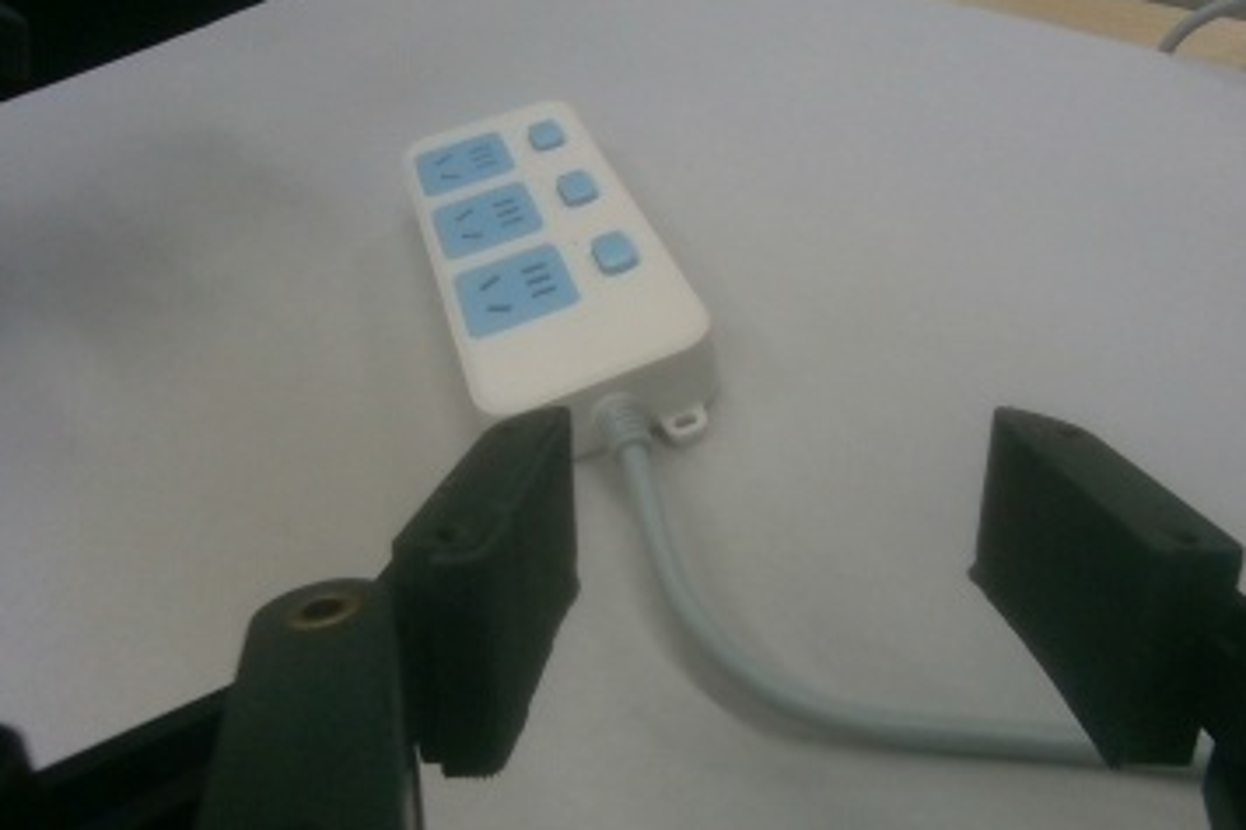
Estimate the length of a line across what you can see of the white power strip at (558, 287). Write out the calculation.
Physical span ≈ 7.0 cm
Edges: (448, 320), (666, 256)
Span in pixels = √((666 - 448)² + (320 - 256)²) = 227 px
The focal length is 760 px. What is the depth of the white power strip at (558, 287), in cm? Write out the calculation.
Depth = focal length × physical span / span in pixels = 760 × 7.0 / 227 = 23.4 cm
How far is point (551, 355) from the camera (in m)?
0.216
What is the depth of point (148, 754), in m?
0.061
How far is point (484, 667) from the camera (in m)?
0.070
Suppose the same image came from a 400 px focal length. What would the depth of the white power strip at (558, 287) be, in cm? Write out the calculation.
Depth = focal length × physical span / span in pixels = 400 × 7.0 / 227 = 12.3 cm
